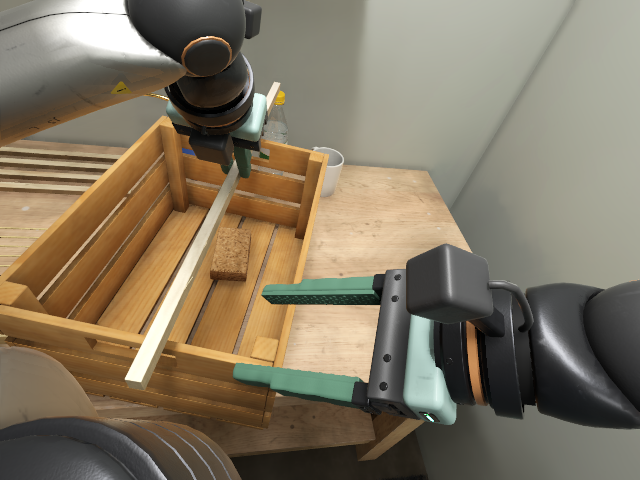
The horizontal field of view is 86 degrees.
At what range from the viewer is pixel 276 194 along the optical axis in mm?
681

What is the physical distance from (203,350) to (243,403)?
4.58 inches

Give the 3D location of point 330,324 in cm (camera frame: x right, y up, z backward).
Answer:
(1.9, -15.1, -61.5)

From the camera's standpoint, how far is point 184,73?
0.213 m

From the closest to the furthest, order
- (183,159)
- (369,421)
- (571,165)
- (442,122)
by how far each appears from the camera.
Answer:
(183,159) → (571,165) → (442,122) → (369,421)

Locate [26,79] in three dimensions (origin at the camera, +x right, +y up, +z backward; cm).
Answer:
(-15.7, 8.6, -18.4)

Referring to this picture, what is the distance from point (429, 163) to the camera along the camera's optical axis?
101.4 cm

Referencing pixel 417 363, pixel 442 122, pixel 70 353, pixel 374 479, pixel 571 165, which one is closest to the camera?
pixel 417 363

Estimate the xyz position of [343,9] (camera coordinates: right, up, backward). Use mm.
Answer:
(48, 467, -696)

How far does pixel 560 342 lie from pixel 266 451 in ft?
3.557

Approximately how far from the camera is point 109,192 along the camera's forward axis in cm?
48.5

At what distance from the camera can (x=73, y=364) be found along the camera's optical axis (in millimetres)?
393

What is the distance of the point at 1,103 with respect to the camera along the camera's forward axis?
187 millimetres

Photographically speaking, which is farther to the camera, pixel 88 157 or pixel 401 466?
pixel 401 466

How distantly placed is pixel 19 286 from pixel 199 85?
287 millimetres

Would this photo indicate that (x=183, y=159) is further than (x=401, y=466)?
No

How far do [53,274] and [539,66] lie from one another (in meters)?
1.047

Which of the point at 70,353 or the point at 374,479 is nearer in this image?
the point at 70,353

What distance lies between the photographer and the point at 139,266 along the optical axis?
24.14 inches

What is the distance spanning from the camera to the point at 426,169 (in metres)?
1.030

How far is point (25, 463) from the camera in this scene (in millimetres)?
91

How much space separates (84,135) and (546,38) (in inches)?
43.44

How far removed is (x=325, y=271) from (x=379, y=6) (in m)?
0.550
